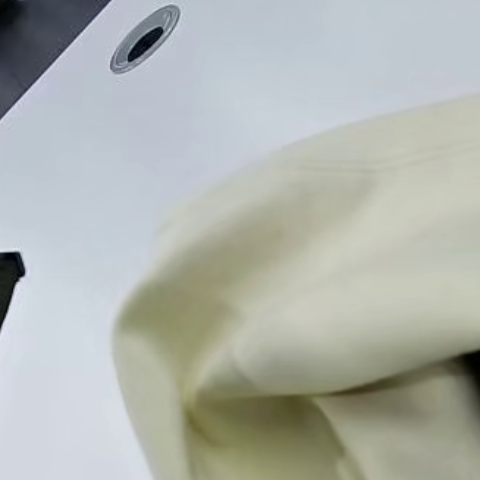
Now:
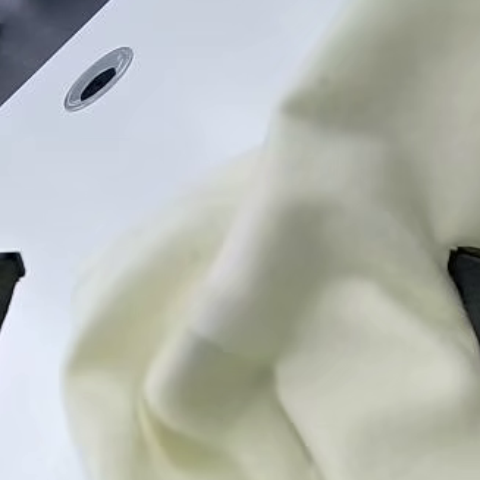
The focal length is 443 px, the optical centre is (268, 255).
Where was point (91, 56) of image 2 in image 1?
[133, 19]
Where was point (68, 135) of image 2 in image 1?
[117, 98]
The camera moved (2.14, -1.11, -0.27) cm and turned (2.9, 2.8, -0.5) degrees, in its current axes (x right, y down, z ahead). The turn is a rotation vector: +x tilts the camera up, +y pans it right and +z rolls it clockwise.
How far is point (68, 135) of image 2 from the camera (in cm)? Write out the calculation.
Same point in image 1: (117, 98)
Lens distortion: small
Corrected for the turn = (117, 98) rotated by (-2.9, -2.8, 0.5) degrees = (96, 119)
Parallax in x = 96 − 68 = 28 px
Pixels from centre = 96 − 268 = -172 px
Depth = (focal length × move right − pixels from centre × move ahead) ÷ parallax = (443 × 2.14 − (-172) × (-0.27)) ÷ 28 = (948.02 − 46.44) ÷ 28 = 901.58 ÷ 28 = 32.2 cm
